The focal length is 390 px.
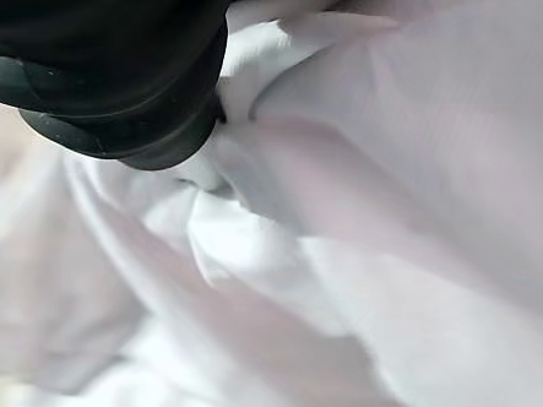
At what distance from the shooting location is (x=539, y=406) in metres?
0.090

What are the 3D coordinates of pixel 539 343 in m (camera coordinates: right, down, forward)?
(0.060, 0.031, 0.093)

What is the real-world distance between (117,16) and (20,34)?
1.3 cm

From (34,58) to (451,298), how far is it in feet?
0.312

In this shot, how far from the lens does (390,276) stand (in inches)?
3.55

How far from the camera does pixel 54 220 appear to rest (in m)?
0.155

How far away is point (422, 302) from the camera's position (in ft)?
0.299

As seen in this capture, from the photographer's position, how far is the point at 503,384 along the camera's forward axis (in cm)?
9.1

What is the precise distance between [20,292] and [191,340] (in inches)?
3.64

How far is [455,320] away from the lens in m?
0.092

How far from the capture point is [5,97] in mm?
64

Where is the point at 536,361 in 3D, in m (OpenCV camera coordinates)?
(0.058, 0.035, 0.091)

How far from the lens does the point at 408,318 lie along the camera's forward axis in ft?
0.299

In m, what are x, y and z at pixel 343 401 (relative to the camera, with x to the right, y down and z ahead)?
(0.021, 0.059, 0.118)

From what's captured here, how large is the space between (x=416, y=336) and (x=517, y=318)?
0.023 metres

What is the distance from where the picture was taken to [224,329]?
11.6 centimetres
